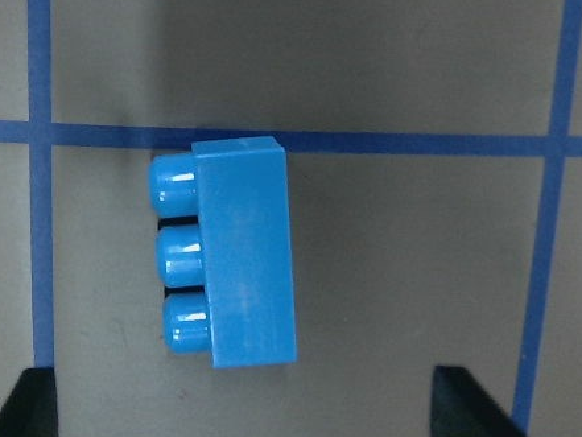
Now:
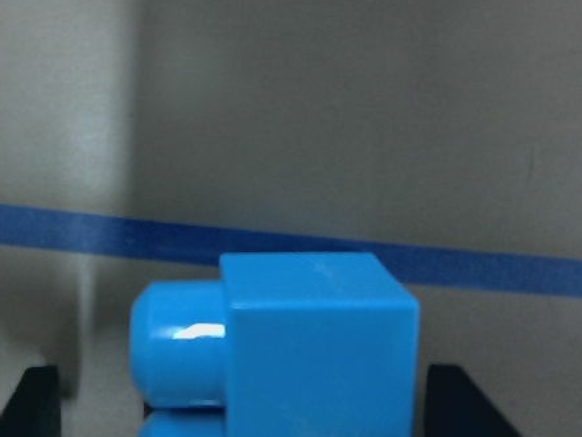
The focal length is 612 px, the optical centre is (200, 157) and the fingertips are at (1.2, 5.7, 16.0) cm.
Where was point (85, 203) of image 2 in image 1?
[120, 120]
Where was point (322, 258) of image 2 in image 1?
[245, 139]
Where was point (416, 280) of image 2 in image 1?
[298, 150]
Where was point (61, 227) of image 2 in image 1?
[108, 134]
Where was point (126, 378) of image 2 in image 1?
[149, 210]
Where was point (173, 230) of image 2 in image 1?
[169, 132]
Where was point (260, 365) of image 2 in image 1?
[211, 188]
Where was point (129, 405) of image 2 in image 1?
[151, 224]
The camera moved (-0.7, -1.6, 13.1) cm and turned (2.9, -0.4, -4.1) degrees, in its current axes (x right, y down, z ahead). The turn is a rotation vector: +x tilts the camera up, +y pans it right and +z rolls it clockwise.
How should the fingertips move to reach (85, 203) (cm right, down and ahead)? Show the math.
Match in image 1: (120, 120)
Lens distortion: small
With the camera's turn undone = (120, 120) rotated by (-2.9, 0.4, 4.1) degrees = (126, 146)
Parallax in y = 146 - 203 = -57 px
Pixels from centre = 146 - 157 = -11 px
Depth = (focal length * move down - pixels from centre * move ahead) / parallax = (612 * (-1.6) - (-11) * 13.1) / (-57) = (-979.2 - (-144.1)) / (-57) = -835.1 / (-57) = 14.7 cm
Right of the camera = (x - centre x) * depth / focal length = (85 - 200) * 14.7 / 612 = -2.8 cm
Down from the camera = (y - centre y) * depth / focal length = (203 - 157) * 14.7 / 612 = 1.1 cm
Offset = (right, down, depth) - fingertips = (-2.8, 1.1, 14.7) - (1.2, 5.7, 16.0) = (-4.0, -4.6, -1.3) cm
Between the fingers? no
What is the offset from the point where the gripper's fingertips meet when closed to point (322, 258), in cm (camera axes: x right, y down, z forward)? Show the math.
Match in image 1: (245, 139)
Lens distortion: small
With the camera's turn undone = (245, 139) rotated by (-2.9, 0.4, 4.1) degrees = (249, 173)
Parallax in y = 173 - 258 = -85 px
Pixels from centre = 173 - 157 = 16 px
Depth = (focal length * move down - pixels from centre * move ahead) / parallax = (612 * (-1.6) - 16 * 13.1) / (-85) = (-979.2 - 209.6) / (-85) = -1188.8 / (-85) = 14.0 cm
Right of the camera = (x - centre x) * depth / focal length = (322 - 200) * 14.0 / 612 = 2.8 cm
Down from the camera = (y - centre y) * depth / focal length = (258 - 157) * 14.0 / 612 = 2.3 cm
Offset = (right, down, depth) - fingertips = (2.8, 2.3, 14.0) - (1.2, 5.7, 16.0) = (1.6, -3.4, -2.0) cm
Between the fingers? no
